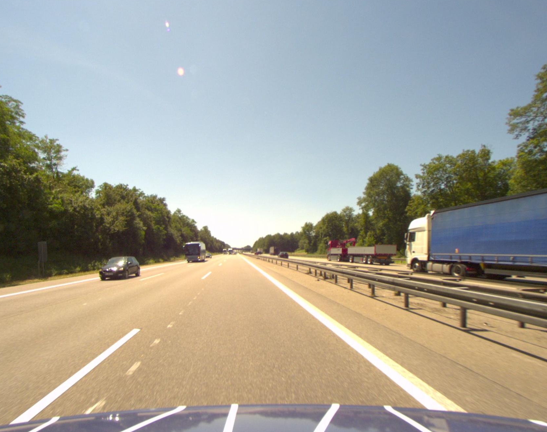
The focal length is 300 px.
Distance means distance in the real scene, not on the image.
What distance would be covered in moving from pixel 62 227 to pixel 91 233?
4.47 metres

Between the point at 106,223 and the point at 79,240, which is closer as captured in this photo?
the point at 79,240

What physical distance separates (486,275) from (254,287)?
11.5 meters

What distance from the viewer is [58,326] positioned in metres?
6.29

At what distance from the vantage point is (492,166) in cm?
6587

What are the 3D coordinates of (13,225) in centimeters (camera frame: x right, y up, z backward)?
(-2051, -62, -2094)

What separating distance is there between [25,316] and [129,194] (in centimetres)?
5336

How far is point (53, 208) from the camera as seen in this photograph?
24659 millimetres

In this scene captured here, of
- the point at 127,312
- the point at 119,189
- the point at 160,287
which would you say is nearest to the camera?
the point at 127,312

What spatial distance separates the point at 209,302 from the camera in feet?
30.1

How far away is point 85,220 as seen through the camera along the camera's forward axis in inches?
1269

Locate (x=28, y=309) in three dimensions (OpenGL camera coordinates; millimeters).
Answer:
(-7949, -2969, -8322)

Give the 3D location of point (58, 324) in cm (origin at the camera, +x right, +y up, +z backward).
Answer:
(-532, -264, -641)

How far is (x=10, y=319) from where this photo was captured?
6938mm

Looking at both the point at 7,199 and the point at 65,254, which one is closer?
the point at 7,199

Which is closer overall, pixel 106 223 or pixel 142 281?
pixel 142 281

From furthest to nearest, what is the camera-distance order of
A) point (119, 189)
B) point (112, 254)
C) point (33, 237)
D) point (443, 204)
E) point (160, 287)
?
1. point (443, 204)
2. point (119, 189)
3. point (112, 254)
4. point (33, 237)
5. point (160, 287)

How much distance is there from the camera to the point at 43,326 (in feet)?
20.4

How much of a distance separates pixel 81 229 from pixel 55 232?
353cm

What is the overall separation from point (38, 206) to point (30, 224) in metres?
2.08

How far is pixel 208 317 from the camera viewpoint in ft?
23.2

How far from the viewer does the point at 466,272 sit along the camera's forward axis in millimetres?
17108

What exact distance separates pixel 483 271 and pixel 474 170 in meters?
60.6
